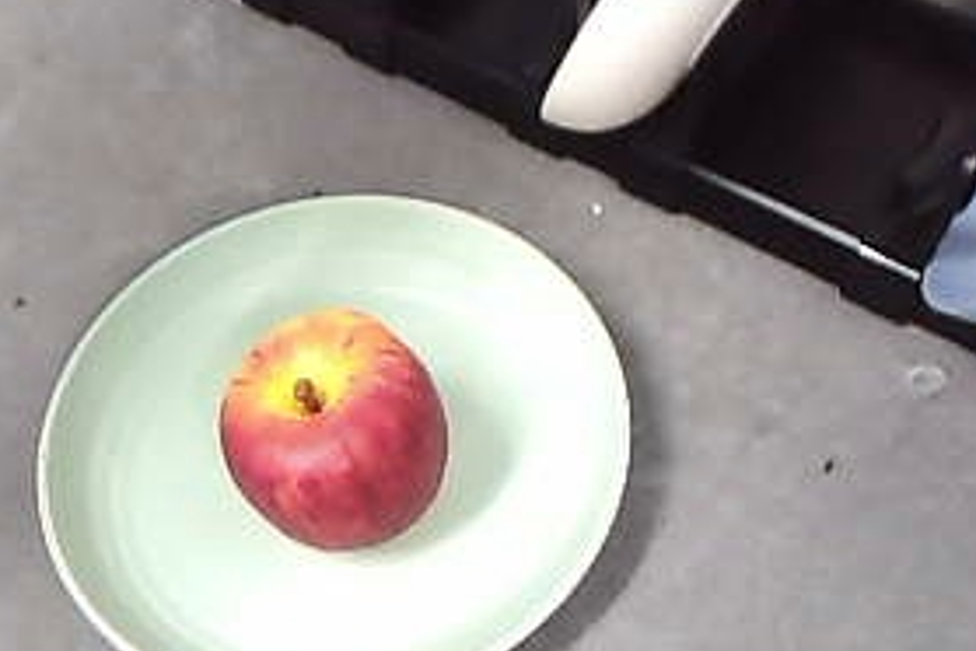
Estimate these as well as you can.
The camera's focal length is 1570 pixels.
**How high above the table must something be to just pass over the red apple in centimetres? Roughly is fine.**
7cm.

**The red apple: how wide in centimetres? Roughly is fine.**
7cm.

